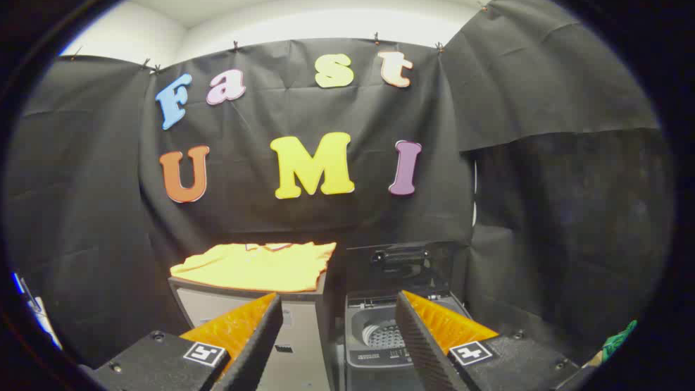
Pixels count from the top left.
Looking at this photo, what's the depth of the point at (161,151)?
About 87.6cm.

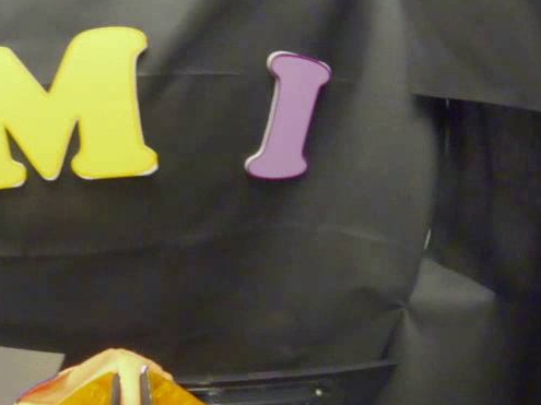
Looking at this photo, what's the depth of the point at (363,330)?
About 78.3cm.

